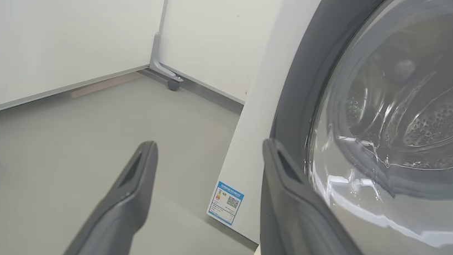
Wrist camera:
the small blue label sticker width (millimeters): 61
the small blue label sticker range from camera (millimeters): 602
